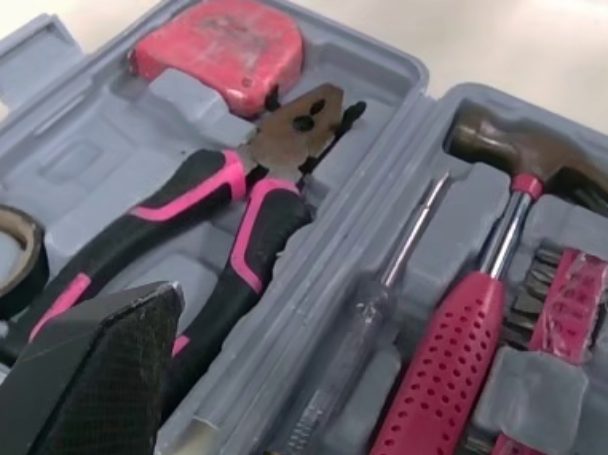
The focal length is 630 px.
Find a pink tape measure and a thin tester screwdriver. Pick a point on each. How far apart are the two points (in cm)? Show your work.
Pink tape measure: at (217, 39), depth ≈ 26.0 cm
Thin tester screwdriver: at (364, 334), depth ≈ 19.7 cm
Offset across the image ≈ 12.8 cm
Depth offset = 26.0 − 19.7 = 6.3 cm
Distance = √(offset across the image² + depth offset²) = √(12.8² + 6.3²) = 14.3 cm
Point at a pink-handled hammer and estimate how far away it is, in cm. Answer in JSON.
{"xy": [469, 352], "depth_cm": 19.4}
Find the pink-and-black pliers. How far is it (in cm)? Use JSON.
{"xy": [227, 200], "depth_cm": 22.2}
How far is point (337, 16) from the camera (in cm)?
31.0
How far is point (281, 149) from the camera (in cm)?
23.3
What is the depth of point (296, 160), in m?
0.231
